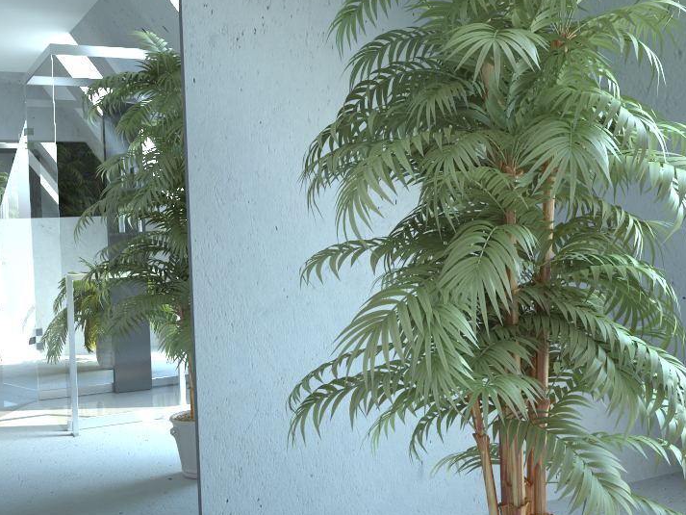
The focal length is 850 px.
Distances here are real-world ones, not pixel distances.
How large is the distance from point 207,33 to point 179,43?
9 centimetres

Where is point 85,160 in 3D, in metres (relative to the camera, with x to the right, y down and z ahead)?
(-0.75, -0.28, 2.46)

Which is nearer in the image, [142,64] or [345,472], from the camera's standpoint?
[142,64]

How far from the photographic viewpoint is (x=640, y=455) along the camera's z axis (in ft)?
11.6

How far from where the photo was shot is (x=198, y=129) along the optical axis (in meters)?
2.61

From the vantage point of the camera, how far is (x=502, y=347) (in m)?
1.67

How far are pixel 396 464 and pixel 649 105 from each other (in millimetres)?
1430

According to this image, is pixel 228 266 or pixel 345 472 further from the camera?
pixel 345 472

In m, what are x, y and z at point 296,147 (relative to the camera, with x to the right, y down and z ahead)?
(-0.15, -0.36, 2.77)

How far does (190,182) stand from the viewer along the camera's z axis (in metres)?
2.60

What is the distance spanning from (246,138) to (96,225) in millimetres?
547

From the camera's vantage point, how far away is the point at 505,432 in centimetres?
171

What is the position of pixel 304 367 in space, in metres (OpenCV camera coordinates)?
(-0.13, 0.36, 2.80)

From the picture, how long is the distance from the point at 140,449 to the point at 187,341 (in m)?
0.35

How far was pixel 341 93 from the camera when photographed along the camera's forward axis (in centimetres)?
284

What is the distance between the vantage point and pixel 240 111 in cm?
267

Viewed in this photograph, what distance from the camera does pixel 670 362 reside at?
64.0 inches

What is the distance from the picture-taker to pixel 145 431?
256cm

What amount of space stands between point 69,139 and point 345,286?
101cm

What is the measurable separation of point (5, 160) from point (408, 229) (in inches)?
45.9

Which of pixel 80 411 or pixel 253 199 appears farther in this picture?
pixel 253 199

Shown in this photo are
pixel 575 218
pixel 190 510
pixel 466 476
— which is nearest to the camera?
pixel 575 218

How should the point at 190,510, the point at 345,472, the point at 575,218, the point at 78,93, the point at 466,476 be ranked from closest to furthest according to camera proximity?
the point at 575,218, the point at 78,93, the point at 190,510, the point at 345,472, the point at 466,476
